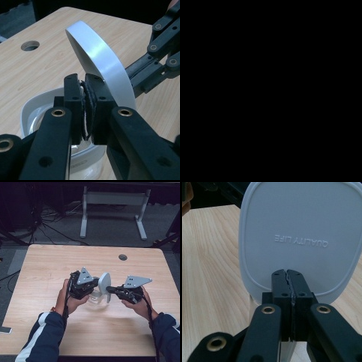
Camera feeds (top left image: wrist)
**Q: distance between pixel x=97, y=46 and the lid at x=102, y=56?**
0.012 metres

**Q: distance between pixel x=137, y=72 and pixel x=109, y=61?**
0.051 metres

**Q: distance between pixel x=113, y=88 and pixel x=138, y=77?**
0.046 metres

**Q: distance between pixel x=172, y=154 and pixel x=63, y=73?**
0.303 metres

